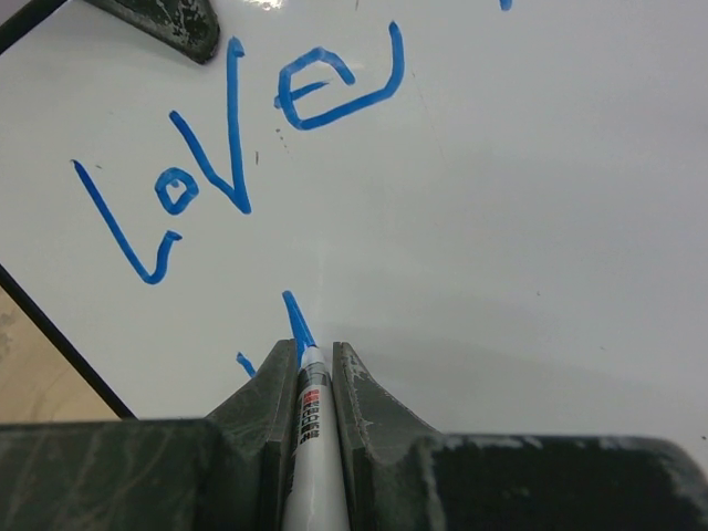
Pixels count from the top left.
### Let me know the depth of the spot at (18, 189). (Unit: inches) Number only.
6.1

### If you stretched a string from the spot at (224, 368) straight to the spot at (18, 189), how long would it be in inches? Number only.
3.7

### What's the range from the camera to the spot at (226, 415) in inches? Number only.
3.2

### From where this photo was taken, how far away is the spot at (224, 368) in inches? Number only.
7.1

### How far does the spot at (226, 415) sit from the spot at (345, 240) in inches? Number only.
3.7

